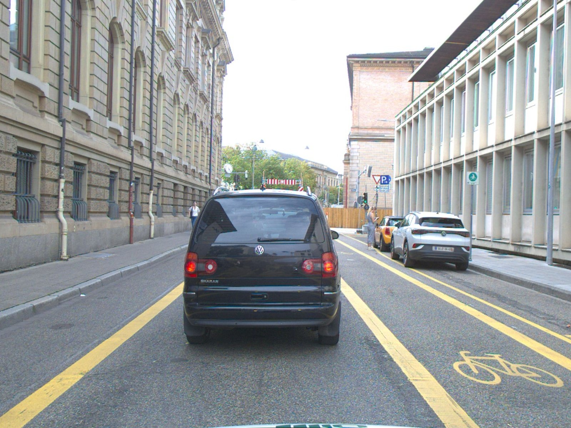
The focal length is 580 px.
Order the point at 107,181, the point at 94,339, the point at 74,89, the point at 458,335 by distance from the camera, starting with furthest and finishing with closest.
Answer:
the point at 107,181, the point at 74,89, the point at 458,335, the point at 94,339

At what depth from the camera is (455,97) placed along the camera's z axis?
2918cm

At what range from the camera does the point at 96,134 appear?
715 inches

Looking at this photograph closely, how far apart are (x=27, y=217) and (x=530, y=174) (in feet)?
55.9

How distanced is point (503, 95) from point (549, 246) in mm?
7855

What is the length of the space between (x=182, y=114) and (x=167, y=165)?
16.2 feet

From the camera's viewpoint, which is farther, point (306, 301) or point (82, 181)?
point (82, 181)

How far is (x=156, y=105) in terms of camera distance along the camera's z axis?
26.8 meters

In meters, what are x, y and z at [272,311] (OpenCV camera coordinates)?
(-0.13, 0.93, 5.75)

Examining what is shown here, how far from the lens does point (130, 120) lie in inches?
870

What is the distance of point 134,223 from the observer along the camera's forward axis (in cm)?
2231

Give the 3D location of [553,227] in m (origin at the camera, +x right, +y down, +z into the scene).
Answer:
(8.29, 0.41, 17.74)

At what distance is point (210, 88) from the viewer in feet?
151

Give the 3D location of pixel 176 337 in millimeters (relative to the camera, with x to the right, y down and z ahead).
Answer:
(-1341, 1446, 7119)

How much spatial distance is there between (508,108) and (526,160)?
289 centimetres

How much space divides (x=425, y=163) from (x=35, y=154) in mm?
25681

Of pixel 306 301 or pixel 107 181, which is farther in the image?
pixel 107 181

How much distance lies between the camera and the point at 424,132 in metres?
36.9

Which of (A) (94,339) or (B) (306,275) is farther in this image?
(A) (94,339)

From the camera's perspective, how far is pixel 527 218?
20.9 meters

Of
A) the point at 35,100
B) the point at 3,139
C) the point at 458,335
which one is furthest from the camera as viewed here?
the point at 35,100

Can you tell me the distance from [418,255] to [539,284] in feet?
13.3

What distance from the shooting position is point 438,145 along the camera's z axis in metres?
33.0
